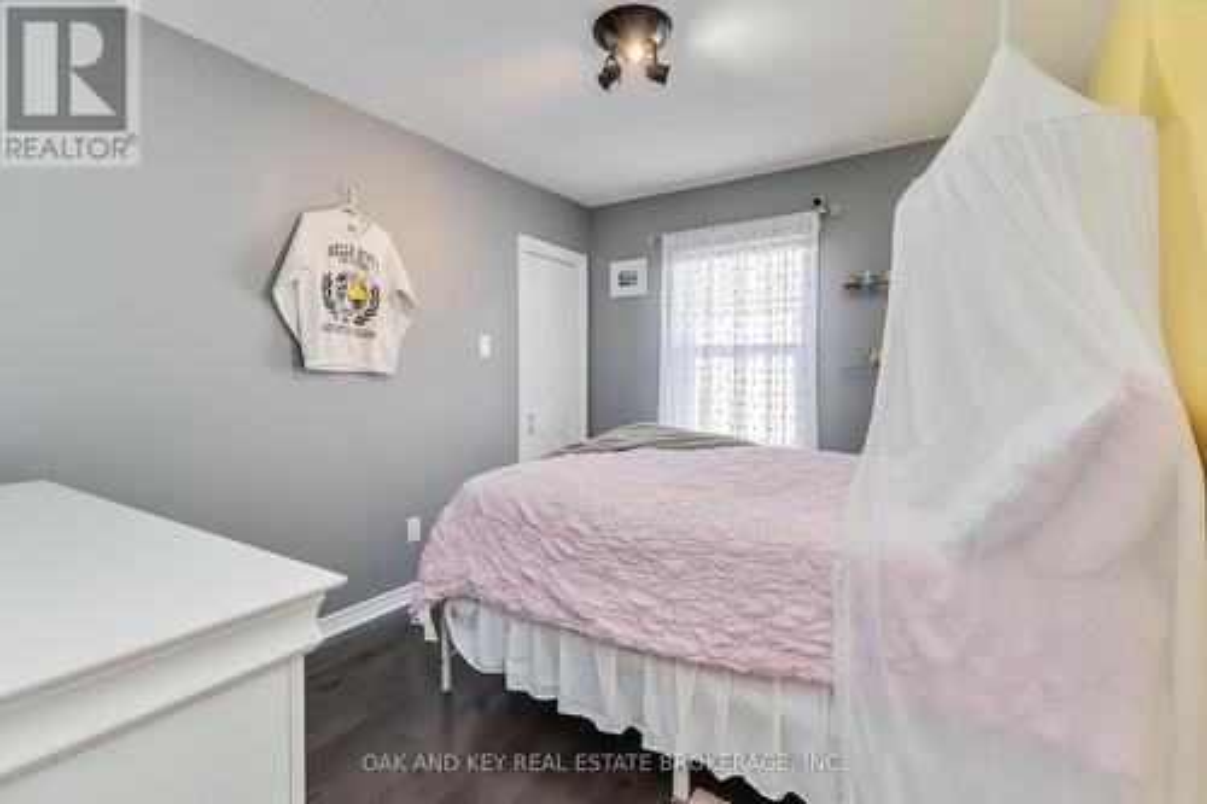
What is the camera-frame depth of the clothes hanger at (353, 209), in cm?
251.8
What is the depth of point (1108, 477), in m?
0.835
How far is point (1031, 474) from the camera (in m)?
0.903
